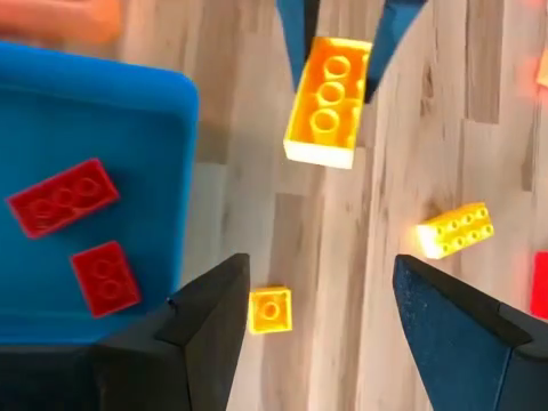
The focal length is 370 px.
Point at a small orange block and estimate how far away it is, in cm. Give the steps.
Position in the image: (271, 300)
Opposite edges: (268, 288), (271, 333)
Size in the image = sqrt((271 - 268)^2 + (333 - 288)^2) = 45 px
Physical size ≈ 3.5 cm
Depth = focal length * physical size / size in the image = 370 * 3.5 / 45 = 28.8 cm
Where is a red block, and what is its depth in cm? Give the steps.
Position in the image: (78, 192)
Opposite edges: (53, 177), (74, 220)
Size in the image = sqrt((74 - 53)^2 + (220 - 177)^2) = 48 px
Physical size ≈ 3.5 cm
Depth = focal length * physical size / size in the image = 370 * 3.5 / 48 = 27.0 cm
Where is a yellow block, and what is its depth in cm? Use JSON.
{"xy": [321, 133], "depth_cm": 17.6}
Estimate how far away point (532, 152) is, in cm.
38.2
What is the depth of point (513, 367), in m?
0.06
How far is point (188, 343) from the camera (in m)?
0.06
